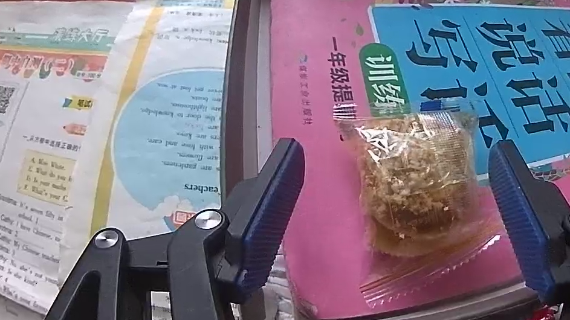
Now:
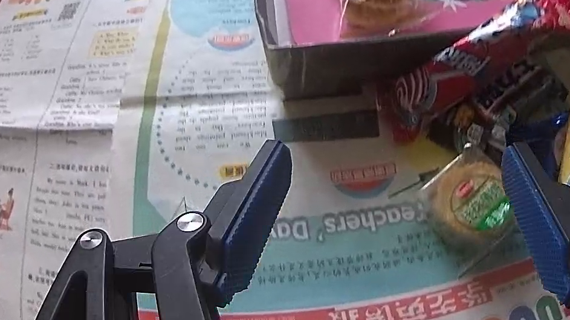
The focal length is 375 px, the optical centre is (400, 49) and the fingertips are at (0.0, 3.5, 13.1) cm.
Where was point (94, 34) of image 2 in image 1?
[25, 154]
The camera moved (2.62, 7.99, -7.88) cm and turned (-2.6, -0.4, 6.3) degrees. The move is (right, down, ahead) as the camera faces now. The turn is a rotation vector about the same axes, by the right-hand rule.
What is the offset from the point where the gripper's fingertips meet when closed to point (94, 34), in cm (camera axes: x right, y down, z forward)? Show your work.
Match in image 1: (25, 154)
Lens distortion: too large to triangulate
Estimated depth ≈ 19.5 cm
Right of the camera ≈ -21.2 cm
Down from the camera ≈ -1.0 cm
From the fingertips = (right, down, depth) - fingertips = (-21.2, -1.0, 19.5) - (0.0, 3.5, 13.1) = (-21.2, -4.5, 6.4) cm
Between the fingers? no
